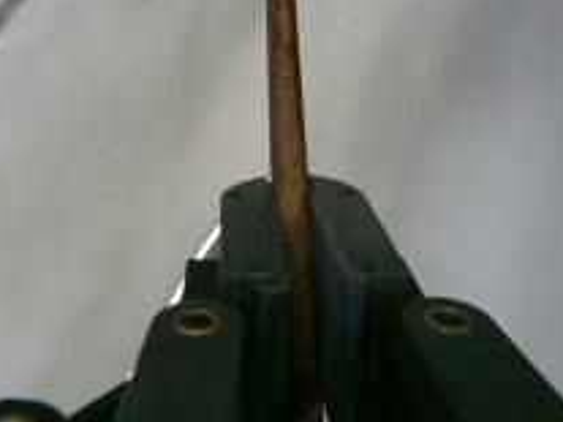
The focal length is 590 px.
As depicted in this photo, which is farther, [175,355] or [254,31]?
[254,31]

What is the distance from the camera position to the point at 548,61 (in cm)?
20.8

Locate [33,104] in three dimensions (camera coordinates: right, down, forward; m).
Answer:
(-0.086, -0.037, 0.198)

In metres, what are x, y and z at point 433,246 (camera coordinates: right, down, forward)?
(0.045, 0.010, 0.179)

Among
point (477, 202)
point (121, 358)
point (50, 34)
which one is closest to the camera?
point (121, 358)

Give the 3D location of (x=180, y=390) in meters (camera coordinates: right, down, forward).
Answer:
(-0.010, 0.018, 0.060)

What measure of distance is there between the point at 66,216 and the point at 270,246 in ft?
0.38

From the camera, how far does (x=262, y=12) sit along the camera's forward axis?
0.708 feet

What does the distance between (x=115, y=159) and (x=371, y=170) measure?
0.271ft

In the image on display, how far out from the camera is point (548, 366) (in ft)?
0.55

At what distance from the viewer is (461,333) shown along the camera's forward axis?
7.0 cm

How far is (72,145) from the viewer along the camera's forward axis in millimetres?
192

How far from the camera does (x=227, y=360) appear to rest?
0.212 ft

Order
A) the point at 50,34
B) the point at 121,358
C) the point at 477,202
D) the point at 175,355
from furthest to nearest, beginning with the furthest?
the point at 50,34
the point at 477,202
the point at 121,358
the point at 175,355

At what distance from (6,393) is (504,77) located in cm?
18.5

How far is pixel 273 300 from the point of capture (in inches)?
3.03

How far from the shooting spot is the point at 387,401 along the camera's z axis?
7.8 centimetres

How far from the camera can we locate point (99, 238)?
17.8 centimetres

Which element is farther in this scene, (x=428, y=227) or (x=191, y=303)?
(x=428, y=227)

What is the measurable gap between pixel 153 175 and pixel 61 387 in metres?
0.07

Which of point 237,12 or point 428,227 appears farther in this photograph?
point 237,12

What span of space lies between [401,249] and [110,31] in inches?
5.10

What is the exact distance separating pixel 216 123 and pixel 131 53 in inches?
1.74
